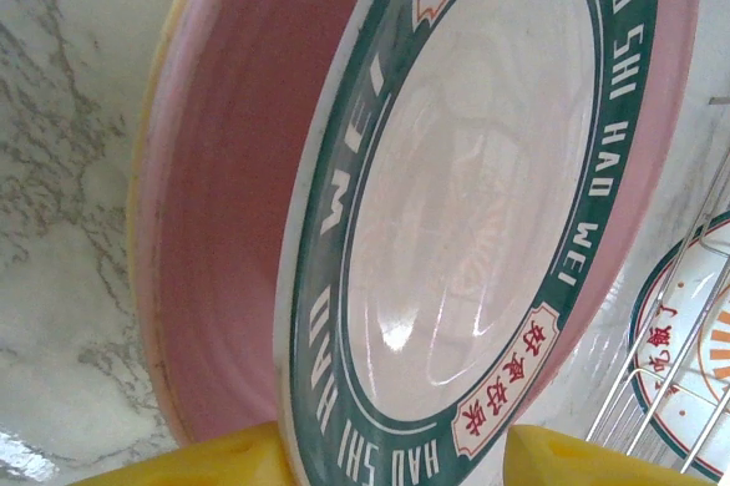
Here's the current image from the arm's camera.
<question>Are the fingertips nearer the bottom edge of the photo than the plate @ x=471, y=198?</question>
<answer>yes</answer>
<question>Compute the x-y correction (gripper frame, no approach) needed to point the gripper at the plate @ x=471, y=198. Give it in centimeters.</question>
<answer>2.2 centimeters right and 2.1 centimeters up</answer>
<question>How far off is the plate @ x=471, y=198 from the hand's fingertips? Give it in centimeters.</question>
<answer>~9.5 centimeters</answer>
